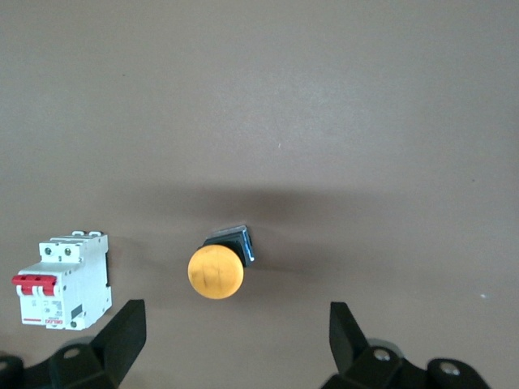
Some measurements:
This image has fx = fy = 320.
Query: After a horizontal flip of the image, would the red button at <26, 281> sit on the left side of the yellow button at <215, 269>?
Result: no
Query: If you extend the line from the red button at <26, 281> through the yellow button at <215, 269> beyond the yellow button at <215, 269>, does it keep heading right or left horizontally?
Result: right
